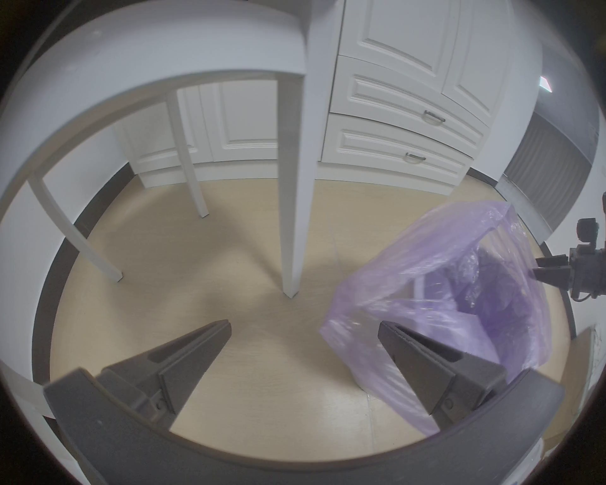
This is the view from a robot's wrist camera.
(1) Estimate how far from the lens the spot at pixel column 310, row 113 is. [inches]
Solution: It's 3.5 in away.
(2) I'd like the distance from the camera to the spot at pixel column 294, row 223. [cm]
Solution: Close to 16.5 cm.
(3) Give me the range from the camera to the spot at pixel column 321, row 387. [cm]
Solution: Depth: 23.1 cm.
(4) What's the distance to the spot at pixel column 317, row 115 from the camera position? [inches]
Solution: Estimated at 3.7 in.
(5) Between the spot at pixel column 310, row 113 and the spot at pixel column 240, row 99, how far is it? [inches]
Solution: It's about 19.1 in.
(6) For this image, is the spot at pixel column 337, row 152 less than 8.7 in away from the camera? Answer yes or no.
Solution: No.
